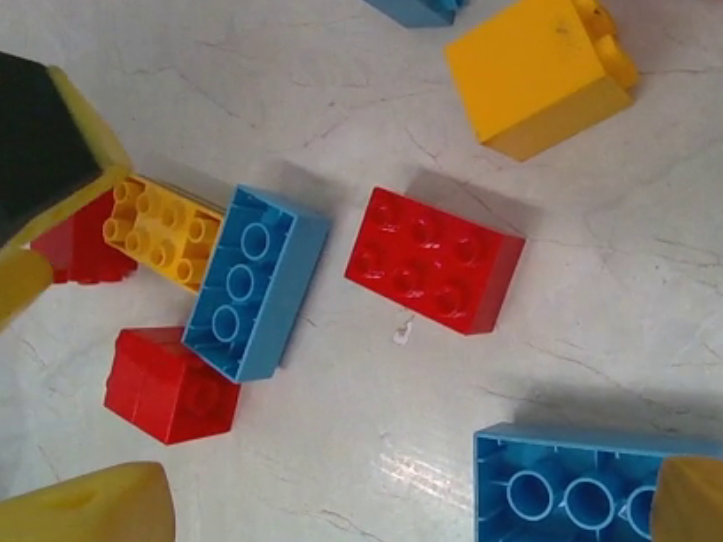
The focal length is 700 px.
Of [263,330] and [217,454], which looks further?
[217,454]

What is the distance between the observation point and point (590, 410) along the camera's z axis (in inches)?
7.90

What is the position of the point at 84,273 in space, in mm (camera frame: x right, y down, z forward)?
(-116, 1, 298)

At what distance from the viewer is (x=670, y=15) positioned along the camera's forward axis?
19.0cm

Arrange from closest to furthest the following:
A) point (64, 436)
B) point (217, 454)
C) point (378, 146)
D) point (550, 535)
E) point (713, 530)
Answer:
point (713, 530), point (550, 535), point (378, 146), point (217, 454), point (64, 436)

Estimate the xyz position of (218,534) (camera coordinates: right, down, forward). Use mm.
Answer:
(-56, 103, 282)

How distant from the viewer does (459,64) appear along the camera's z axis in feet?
0.634

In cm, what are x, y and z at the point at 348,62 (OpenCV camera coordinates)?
(-0.5, -7.7, 25.4)

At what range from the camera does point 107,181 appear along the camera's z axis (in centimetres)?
19.9

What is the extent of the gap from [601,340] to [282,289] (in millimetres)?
108

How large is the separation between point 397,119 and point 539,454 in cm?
12.0

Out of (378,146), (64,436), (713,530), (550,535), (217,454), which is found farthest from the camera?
(64,436)

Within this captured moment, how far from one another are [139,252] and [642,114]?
19.4 cm

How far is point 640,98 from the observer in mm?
195

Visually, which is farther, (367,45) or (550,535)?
(367,45)

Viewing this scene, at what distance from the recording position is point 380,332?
0.796 feet

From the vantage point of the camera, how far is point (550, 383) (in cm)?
20.8

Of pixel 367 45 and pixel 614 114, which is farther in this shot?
pixel 367 45

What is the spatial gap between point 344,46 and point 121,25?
13.5 centimetres

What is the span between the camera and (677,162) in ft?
0.619

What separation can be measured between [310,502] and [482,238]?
120 millimetres

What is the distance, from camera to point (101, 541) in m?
0.077

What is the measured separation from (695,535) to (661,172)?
13.3 centimetres
